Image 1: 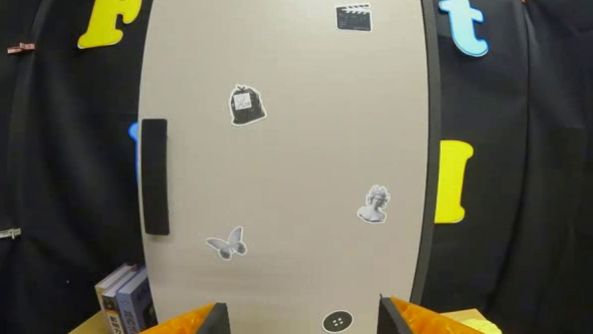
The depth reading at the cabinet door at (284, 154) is 0.158 m.
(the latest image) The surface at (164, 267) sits 0.162 m from the camera.
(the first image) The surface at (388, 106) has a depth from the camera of 0.157 m.
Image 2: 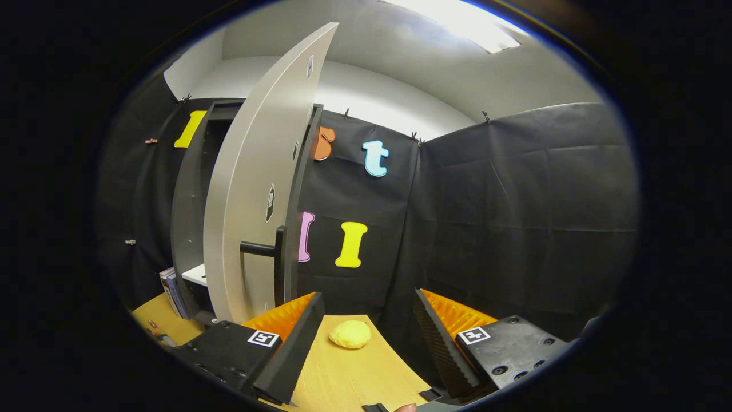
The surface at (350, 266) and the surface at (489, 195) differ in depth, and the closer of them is the surface at (489, 195).
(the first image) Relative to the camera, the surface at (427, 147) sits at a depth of 0.160 m.
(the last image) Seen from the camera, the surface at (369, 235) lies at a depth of 0.477 m.
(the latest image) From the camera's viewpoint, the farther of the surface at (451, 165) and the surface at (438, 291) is the surface at (451, 165).
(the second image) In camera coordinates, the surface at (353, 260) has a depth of 0.458 m.
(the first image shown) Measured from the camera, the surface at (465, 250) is 0.428 m away.
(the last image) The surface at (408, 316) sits 0.407 m from the camera.
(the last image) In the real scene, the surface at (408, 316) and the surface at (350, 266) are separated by 0.223 m, point to point.
